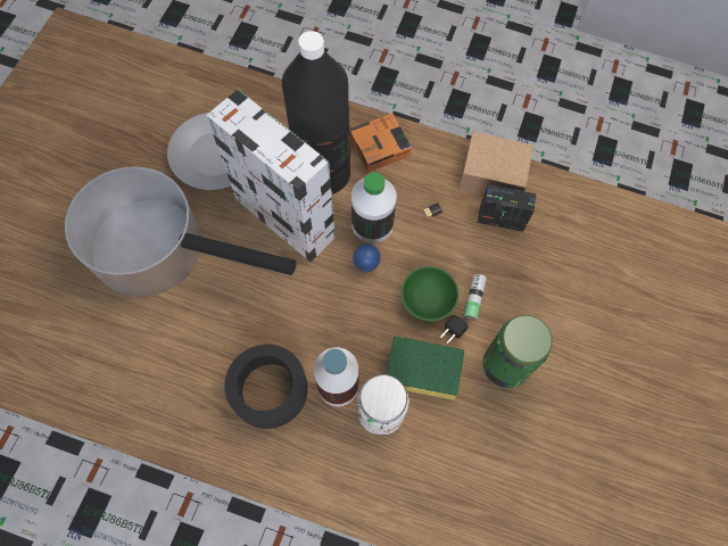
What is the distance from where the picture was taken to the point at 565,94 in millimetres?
2104

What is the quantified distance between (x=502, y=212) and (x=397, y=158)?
0.202 meters

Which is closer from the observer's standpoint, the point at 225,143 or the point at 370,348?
the point at 225,143

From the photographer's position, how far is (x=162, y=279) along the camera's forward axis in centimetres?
98.7

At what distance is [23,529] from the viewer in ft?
5.333

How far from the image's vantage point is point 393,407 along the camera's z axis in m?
0.863

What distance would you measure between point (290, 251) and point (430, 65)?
1.300 m

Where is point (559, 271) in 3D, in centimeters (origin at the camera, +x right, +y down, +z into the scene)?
(30.9, -0.3, 104.5)

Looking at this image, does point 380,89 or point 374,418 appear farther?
point 380,89

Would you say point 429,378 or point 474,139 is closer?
point 429,378

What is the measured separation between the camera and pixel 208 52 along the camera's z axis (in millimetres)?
2149

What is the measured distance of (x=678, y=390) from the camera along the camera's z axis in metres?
0.974

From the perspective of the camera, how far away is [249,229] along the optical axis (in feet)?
3.506

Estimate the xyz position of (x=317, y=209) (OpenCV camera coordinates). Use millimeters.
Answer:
(-63, -87, 928)

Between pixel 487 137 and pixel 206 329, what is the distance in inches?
20.90

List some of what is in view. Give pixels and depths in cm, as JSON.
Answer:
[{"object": "box", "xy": [495, 164], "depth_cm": 105.2}, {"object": "bottle", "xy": [373, 208], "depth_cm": 96.6}, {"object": "battery", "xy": [474, 297], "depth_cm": 100.5}]

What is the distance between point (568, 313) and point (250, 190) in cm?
51.4

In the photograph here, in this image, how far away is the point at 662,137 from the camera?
80.67 inches
